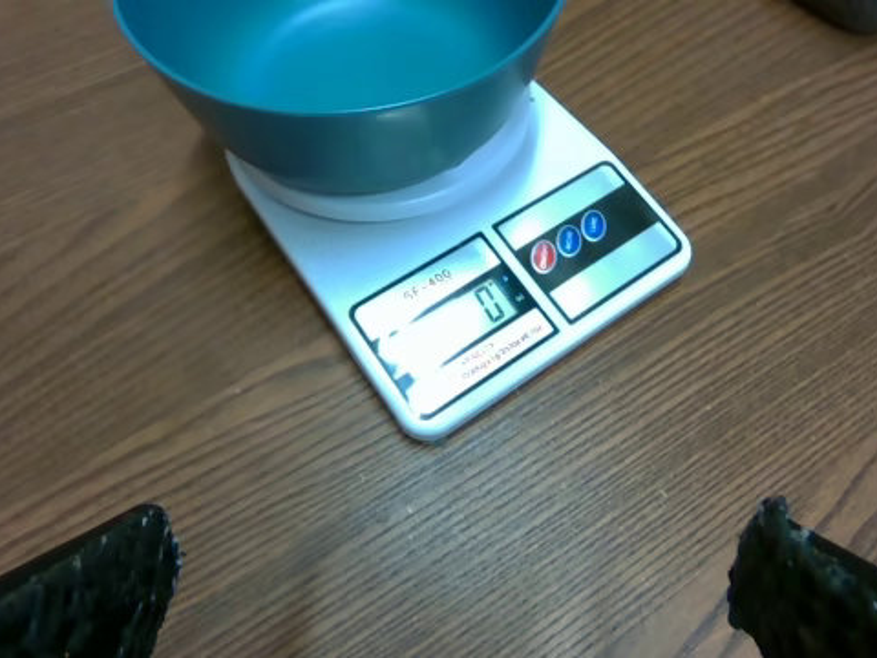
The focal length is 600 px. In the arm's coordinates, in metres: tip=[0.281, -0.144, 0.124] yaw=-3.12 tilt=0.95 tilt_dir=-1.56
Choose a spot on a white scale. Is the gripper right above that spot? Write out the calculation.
White scale: pixel (470, 271)
Where the gripper would land: (459, 600)
Offset right in the image ≈ 0.003 m
Offset up in the image ≈ 0.125 m
Image right, in the arm's axes = (cos(yaw), sin(yaw)) = (cos(-3.12), sin(-3.12)) = (-1.000, -0.022)
Image up, in the arm's axes = (-sin(yaw), cos(yaw)) = (0.022, -1.000)
Move = offset right × image right + offset up × image up = 0.003 × (-1.000, -0.022) + 0.125 × (0.022, -1.000) = (0.000, -0.125) m
Goal = tip + move = (0.281, -0.144) + (0.000, -0.125) = (0.281, -0.269) m
Length of the move = √(0.000² + (-0.125)²) = 0.125 m
Lined up (within 0.02 m)? 0.125 ≥ 0.02, so no
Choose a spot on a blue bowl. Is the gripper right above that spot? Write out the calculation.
Blue bowl: pixel (351, 92)
Where the gripper would land: (459, 600)
Offset right in the image ≈ -0.052 m
Offset up in the image ≈ 0.207 m
Image right, in the arm's axes = (cos(yaw), sin(yaw)) = (cos(-3.12), sin(-3.12)) = (-1.000, -0.022)
Image up, in the arm's axes = (-sin(yaw), cos(yaw)) = (0.022, -1.000)
Move = offset right × image right + offset up × image up = -0.052 × (-1.000, -0.022) + 0.207 × (0.022, -1.000) = (0.057, -0.206) m
Goal = tip + move = (0.281, -0.144) + (0.057, -0.206) = (0.338, -0.350) m
Length of the move = √(0.057² + (-0.206)²) = 0.214 m
Lined up (within 0.02 m)? 0.214 ≥ 0.02, so no
